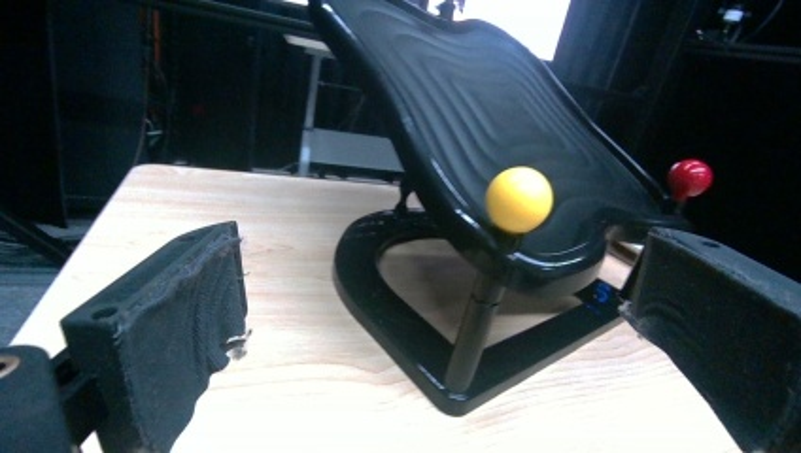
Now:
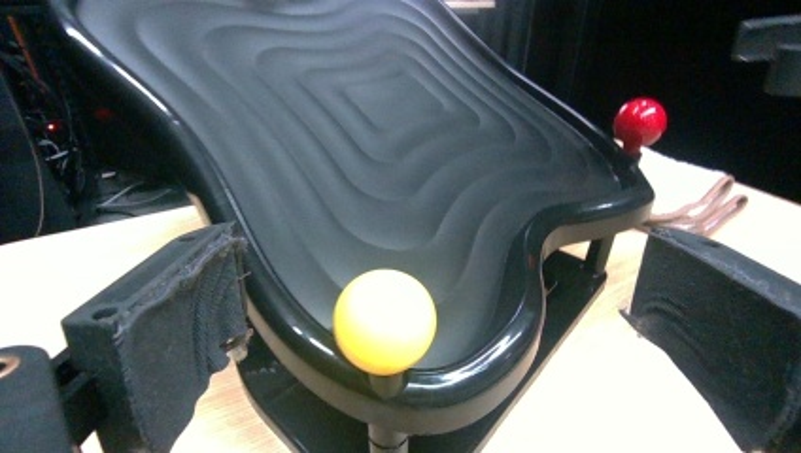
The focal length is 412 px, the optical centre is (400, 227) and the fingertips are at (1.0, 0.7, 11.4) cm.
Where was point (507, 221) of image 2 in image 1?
[578, 211]
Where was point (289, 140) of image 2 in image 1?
[443, 109]
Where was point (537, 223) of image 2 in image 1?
[602, 212]
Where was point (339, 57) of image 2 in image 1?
[474, 75]
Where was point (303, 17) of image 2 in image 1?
[451, 44]
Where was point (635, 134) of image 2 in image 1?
[685, 184]
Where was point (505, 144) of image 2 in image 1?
[581, 166]
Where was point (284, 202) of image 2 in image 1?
[438, 140]
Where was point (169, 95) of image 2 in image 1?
[378, 56]
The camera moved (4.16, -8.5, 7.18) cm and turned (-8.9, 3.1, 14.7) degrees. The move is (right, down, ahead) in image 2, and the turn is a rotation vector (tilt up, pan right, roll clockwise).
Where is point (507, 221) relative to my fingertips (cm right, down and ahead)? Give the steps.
In image 1: (578, 211)
Lens distortion: small
Without the rotation = (578, 211) rotated by (8.9, -3.1, -14.7) degrees = (539, 105)
Disparity in y = 105 - 221 = -116 px
Pixels from centre = 105 - 227 = -122 px
Depth = (focal length × move down - pixels from centre × move ahead) / disparity = (412 × (-8.5) - (-122) × 7.18) / (-116) = (-3502 - (-875.96)) / (-116) = -2626.04 / (-116) = 22.6 cm
Right of the camera = (x - centre x) × depth / focal length = (507 - 400) × 22.6 / 412 = 5.9 cm
Down from the camera = (y - centre y) × depth / focal length = (221 - 227) × 22.6 / 412 = -0.3 cm
Offset = (right, down, depth) - fingertips = (5.9, -0.3, 22.6) - (1.0, 0.7, 11.4) = (4.9, -1.0, 11.2) cm
If I closed now, would that point be between the fingertips? no
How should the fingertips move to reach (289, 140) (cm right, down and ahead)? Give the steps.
In image 1: (443, 109)
Lens distortion: small
Without the rotation = (443, 109) rotated by (8.9, -3.1, -14.7) degrees = (381, 32)
Disparity in y = 32 - 140 = -108 px
Pixels from centre = 32 - 227 = -195 px
Depth = (focal length × move down - pixels from centre × move ahead) / disparity = (412 × (-8.5) - (-195) × 7.18) / (-108) = (-3502 - (-1400.1)) / (-108) = -2101.9 / (-108) = 19.5 cm
Right of the camera = (x - centre x) × depth / focal length = (289 - 400) × 19.5 / 412 = -5.3 cm
Down from the camera = (y - centre y) × depth / focal length = (140 - 227) × 19.5 / 412 = -4.1 cm
Offset = (right, down, depth) - fingertips = (-5.3, -4.1, 19.5) - (1.0, 0.7, 11.4) = (-6.3, -4.8, 8.1) cm
If I closed now, would that point be between the fingertips? no
